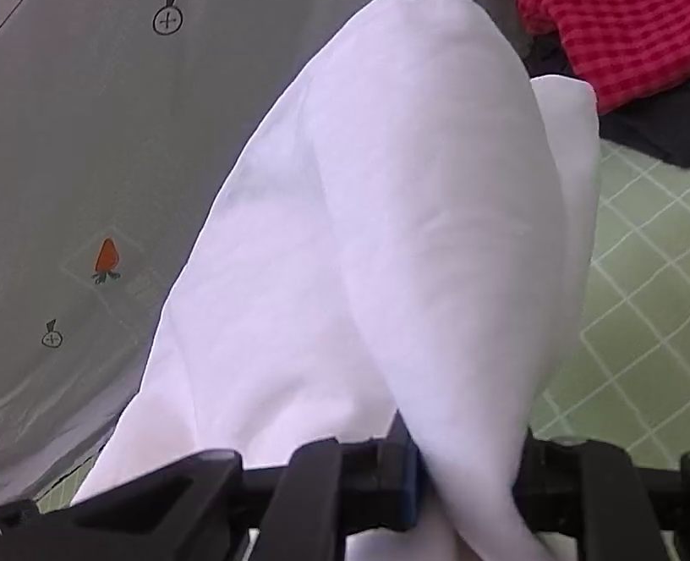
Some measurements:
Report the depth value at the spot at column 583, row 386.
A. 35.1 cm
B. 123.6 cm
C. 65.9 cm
A
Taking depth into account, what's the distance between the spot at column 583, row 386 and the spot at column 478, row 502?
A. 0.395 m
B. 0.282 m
B
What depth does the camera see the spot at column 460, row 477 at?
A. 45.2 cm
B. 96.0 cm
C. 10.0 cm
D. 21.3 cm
C
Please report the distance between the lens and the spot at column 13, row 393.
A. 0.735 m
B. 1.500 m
A
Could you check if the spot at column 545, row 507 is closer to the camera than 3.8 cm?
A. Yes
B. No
B
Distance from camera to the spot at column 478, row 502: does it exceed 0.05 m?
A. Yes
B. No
A
